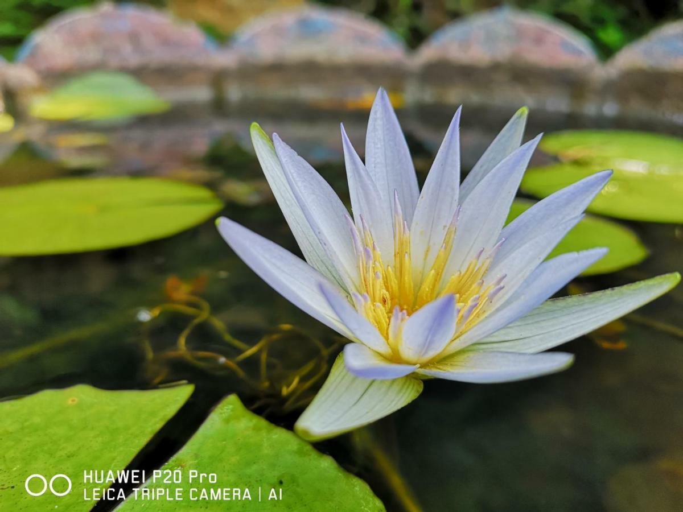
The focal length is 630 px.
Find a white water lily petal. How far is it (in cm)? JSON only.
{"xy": [436, 201], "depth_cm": 17.0}
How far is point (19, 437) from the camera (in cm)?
16.2
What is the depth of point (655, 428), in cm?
16.9
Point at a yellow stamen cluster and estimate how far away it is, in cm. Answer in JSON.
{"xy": [427, 287], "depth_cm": 16.5}
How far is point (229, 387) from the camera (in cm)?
18.0
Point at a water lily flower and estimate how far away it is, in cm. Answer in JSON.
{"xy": [426, 267], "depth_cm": 17.1}
